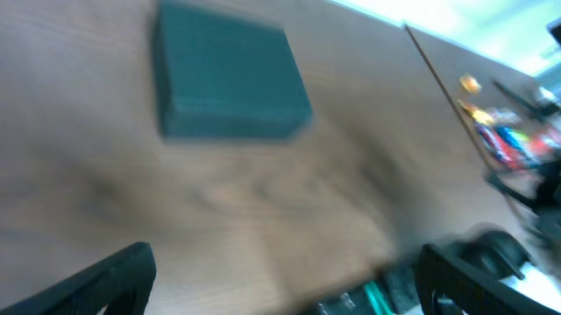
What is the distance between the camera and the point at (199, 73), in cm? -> 34.5
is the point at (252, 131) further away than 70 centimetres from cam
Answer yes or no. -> no
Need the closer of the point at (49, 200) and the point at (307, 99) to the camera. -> point at (49, 200)
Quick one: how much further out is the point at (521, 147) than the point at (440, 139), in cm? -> 18.7
